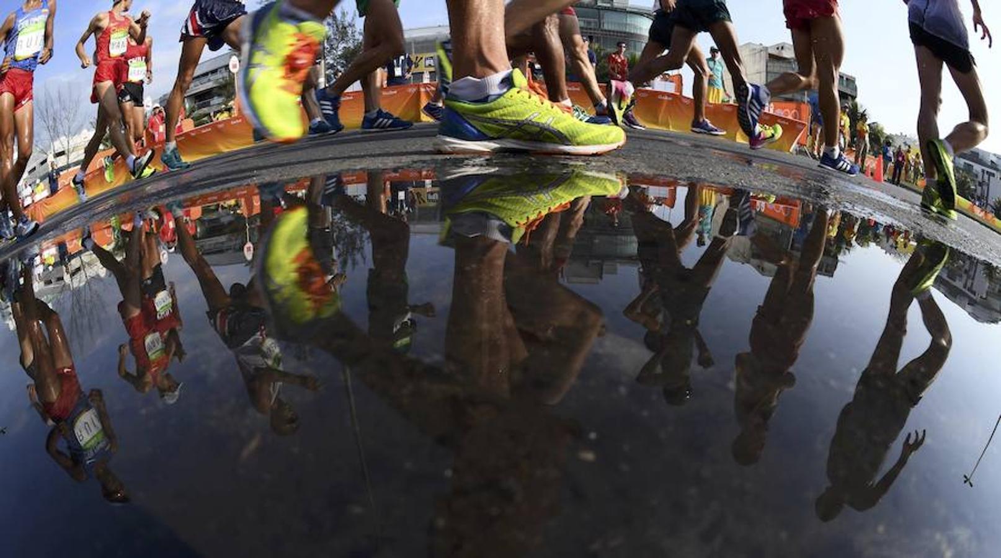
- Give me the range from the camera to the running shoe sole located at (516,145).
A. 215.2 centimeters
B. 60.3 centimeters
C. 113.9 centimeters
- C.
